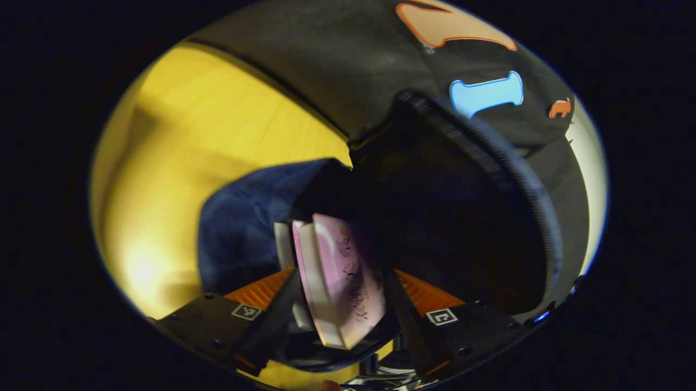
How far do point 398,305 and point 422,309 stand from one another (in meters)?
0.04

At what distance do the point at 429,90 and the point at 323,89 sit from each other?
250 millimetres

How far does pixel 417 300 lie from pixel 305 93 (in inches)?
18.39

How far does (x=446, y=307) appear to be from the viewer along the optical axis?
72 mm

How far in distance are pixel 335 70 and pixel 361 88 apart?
8.1 centimetres

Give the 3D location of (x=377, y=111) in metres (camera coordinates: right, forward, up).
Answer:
(0.077, 0.393, 0.255)

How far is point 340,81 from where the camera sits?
0.30 m

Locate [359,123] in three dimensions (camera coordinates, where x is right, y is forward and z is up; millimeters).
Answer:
(33, 445, 239)

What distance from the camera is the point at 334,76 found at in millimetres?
290

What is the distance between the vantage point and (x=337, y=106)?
0.39 metres

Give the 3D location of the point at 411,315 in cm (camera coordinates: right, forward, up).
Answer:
(3.8, 7.5, -7.9)

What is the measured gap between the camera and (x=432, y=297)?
0.09 m

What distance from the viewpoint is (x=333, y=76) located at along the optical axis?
290 millimetres

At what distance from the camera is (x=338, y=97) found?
0.35m

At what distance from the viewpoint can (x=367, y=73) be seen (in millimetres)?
278

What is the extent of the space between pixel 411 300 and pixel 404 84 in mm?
432

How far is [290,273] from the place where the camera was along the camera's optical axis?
0.13 metres
